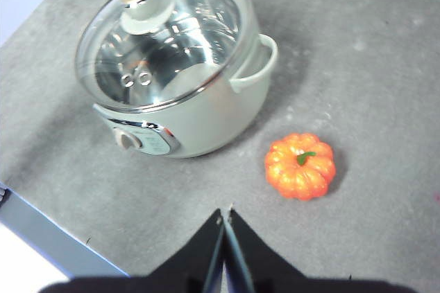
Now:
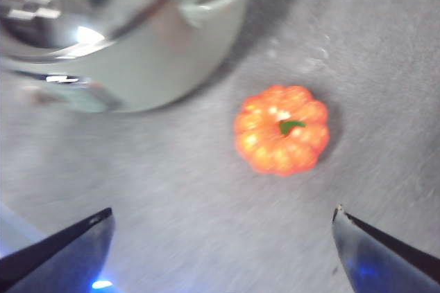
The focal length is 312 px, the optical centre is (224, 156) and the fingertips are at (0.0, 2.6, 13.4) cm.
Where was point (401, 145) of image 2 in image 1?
[393, 178]
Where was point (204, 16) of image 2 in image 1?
[242, 84]
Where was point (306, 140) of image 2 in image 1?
[317, 168]
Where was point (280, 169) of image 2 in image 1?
[299, 191]
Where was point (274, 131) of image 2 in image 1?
[293, 163]
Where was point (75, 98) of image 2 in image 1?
[148, 142]
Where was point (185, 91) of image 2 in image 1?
[226, 141]
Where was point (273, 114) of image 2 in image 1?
[292, 151]
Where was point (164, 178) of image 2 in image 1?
[208, 208]
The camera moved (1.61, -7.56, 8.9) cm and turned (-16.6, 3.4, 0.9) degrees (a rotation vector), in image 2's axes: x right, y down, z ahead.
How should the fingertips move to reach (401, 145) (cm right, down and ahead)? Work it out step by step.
Same point in image 1: (393, 178)
Lens distortion: small
Without the rotation = (393, 178) rotated by (16.6, -3.4, -0.9) degrees = (373, 85)
Disparity in y = 85 - 145 = -60 px
Pixels from centre = 85 - 156 = -71 px
Depth = (focal length * move down - pixels from centre * move ahead) / disparity = (312 * (-7.56) - (-71) * 8.9) / (-60) = (-2358.72 - (-631.9)) / (-60) = -1726.82 / (-60) = 28.8 cm
Right of the camera = (x - centre x) * depth / focal length = (401 - 224) * 28.8 / 312 = 16.3 cm
Down from the camera = (y - centre y) * depth / focal length = (145 - 156) * 28.8 / 312 = -1.0 cm
From the fingertips = (right, down, depth) - fingertips = (16.3, -1.0, 28.8) - (0.0, 2.6, 13.4) = (16.3, -3.6, 15.4) cm
Between the fingers? no
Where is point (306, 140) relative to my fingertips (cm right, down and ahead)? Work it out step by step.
Same point in image 1: (317, 168)
Lens distortion: small
Without the rotation = (317, 168) rotated by (16.6, -3.4, -0.9) degrees = (299, 75)
Disparity in y = 75 - 140 = -65 px
Pixels from centre = 75 - 156 = -81 px
Depth = (focal length * move down - pixels from centre * move ahead) / disparity = (312 * (-7.56) - (-81) * 8.9) / (-65) = (-2358.72 - (-720.9)) / (-65) = -1637.82 / (-65) = 25.2 cm
Right of the camera = (x - centre x) * depth / focal length = (306 - 224) * 25.2 / 312 = 6.6 cm
Down from the camera = (y - centre y) * depth / focal length = (140 - 156) * 25.2 / 312 = -1.3 cm
From the fingertips = (right, down, depth) - fingertips = (6.6, -1.3, 25.2) - (0.0, 2.6, 13.4) = (6.6, -3.9, 11.8) cm
Between the fingers? no
